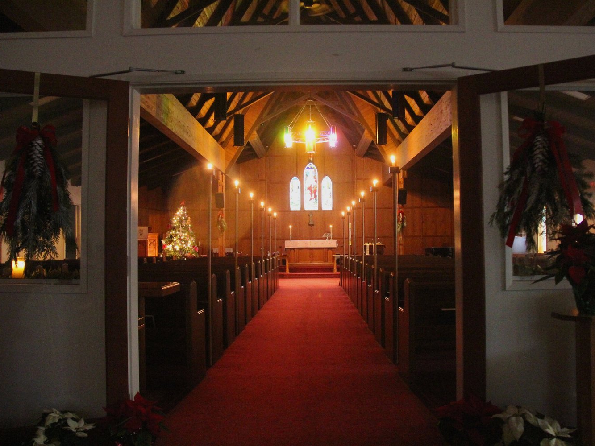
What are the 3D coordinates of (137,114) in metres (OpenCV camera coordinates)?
(-0.86, -0.58, 2.86)

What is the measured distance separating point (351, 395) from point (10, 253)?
87.8 inches

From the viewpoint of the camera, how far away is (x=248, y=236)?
18672 millimetres

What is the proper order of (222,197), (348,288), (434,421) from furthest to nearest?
(348,288)
(222,197)
(434,421)

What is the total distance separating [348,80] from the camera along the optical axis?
8.88 feet

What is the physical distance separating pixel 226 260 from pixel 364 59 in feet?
22.0

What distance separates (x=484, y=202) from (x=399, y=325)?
1964 mm

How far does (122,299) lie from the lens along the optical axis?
260cm

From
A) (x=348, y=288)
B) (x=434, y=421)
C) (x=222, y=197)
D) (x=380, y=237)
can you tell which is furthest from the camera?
(x=380, y=237)

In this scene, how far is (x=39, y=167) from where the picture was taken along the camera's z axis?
2.51 meters

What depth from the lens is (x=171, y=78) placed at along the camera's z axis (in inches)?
107

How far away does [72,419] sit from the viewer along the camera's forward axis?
2448 mm

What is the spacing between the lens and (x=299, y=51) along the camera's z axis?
107 inches

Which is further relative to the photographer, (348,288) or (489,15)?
(348,288)

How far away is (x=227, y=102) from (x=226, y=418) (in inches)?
343

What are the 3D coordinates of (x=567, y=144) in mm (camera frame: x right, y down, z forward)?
(1394, -406, 2692)

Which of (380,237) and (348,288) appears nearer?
(348,288)

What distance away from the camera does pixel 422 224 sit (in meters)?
18.1

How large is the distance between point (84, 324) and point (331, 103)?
524 inches

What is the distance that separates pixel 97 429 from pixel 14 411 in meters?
0.46

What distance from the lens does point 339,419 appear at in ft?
9.98

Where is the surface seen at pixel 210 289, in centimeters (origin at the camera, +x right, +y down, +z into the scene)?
(-73, 56, 445)

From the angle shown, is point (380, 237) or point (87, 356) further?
point (380, 237)
